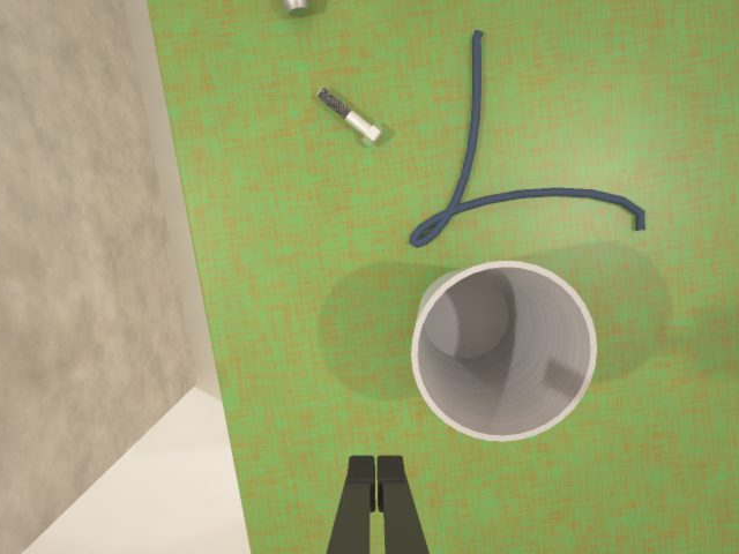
From the viewpoint of this photo, the point at (335, 306) is 13.3 inches away.
Relative to the camera, the bolt at pixel (351, 117) sits at a depth of 12.3 inches.
Between the point at (147, 353) and the cup at pixel (502, 350), the one that comes first in depth is the cup at pixel (502, 350).
The point at (161, 166) sits 44.7 inches from the camera.
The depth at the point at (626, 32) is 12.5 inches.
